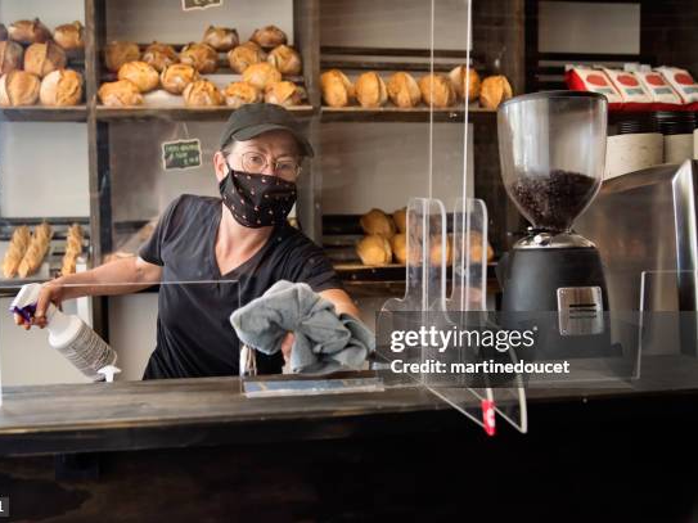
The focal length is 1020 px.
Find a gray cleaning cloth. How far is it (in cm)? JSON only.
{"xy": [307, 329], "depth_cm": 182.0}
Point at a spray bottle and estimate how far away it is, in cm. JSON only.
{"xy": [70, 336], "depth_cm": 184.9}
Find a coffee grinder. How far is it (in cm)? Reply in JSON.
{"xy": [552, 207], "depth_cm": 197.8}
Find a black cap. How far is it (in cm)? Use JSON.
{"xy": [262, 124], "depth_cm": 220.7}
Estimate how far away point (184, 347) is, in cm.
197.5
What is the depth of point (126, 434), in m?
1.655
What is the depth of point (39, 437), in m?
1.633
